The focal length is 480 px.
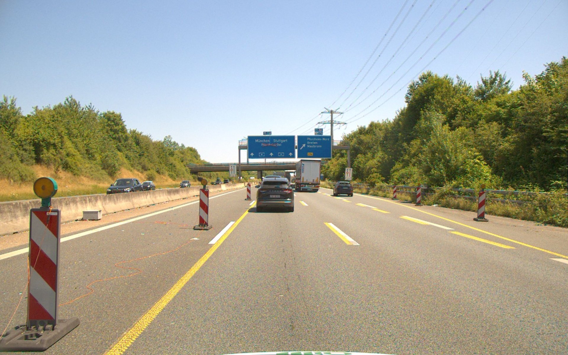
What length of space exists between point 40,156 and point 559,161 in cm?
6258

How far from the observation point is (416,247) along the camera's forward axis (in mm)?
11157

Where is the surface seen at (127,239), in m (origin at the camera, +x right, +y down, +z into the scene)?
(-4.06, 1.55, 12.00)

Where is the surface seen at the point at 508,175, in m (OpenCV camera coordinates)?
(13.86, 0.07, 30.17)

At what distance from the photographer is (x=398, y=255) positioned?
996 cm

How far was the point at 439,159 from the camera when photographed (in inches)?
1427

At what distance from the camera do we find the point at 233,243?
11434 millimetres

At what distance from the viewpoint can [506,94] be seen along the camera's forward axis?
132 ft

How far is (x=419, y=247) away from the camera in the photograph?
11.3 meters

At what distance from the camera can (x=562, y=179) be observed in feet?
78.7

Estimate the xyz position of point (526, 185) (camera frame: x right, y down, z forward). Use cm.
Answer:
(1281, 57, 2574)

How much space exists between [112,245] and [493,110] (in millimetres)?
35609

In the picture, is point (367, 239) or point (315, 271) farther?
point (367, 239)

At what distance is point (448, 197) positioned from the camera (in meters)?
30.5

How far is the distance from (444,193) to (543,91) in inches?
335

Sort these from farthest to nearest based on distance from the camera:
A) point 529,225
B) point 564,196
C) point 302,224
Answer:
1. point 564,196
2. point 529,225
3. point 302,224

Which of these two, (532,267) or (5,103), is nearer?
(532,267)

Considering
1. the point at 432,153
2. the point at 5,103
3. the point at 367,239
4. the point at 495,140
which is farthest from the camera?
the point at 5,103

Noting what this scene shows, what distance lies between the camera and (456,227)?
16211 mm

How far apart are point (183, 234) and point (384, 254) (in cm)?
584

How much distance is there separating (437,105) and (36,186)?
159ft

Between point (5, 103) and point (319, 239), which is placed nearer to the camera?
point (319, 239)

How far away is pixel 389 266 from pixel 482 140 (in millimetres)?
34761
